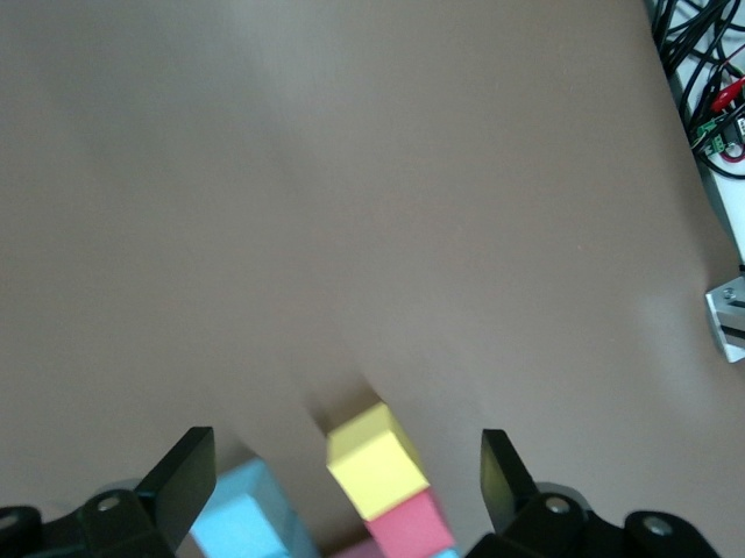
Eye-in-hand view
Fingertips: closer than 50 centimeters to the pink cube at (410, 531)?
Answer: yes
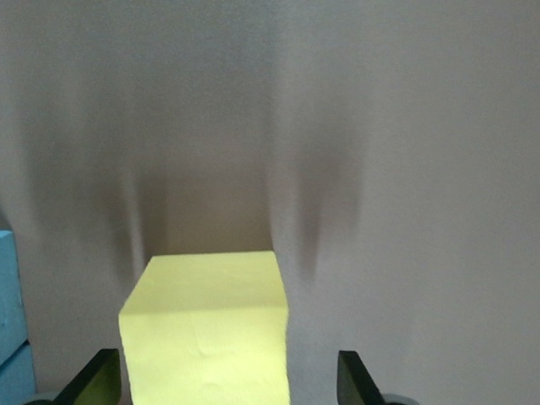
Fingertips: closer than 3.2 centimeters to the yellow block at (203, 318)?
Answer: no
